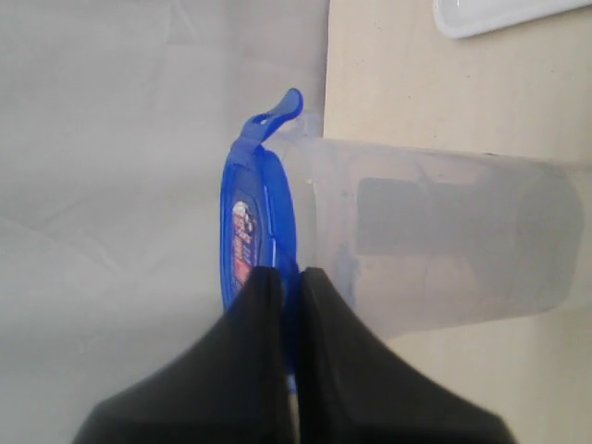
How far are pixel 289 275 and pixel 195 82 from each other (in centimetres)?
42.4

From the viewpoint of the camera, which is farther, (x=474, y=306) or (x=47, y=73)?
(x=47, y=73)

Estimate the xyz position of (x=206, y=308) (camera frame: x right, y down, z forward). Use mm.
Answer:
(-100, 122, 521)

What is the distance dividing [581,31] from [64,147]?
1.464 ft

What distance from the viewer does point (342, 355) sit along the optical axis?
7.4 centimetres

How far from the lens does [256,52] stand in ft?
1.68

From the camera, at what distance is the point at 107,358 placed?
19.41 inches

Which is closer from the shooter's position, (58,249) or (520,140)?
(520,140)

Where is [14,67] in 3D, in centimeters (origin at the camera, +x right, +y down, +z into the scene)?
(-27.2, -13.0, 44.7)

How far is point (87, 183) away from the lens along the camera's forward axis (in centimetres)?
47.5

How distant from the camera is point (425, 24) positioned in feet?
1.19

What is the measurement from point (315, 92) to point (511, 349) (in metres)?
0.35

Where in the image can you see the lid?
(252, 208)

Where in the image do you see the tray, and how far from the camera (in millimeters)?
(490, 14), 296 millimeters

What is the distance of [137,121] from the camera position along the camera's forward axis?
1.588ft

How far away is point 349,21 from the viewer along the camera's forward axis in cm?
48.4

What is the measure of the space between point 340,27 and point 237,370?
0.49 metres

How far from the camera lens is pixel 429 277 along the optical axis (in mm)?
156

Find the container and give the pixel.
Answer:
[435,240]
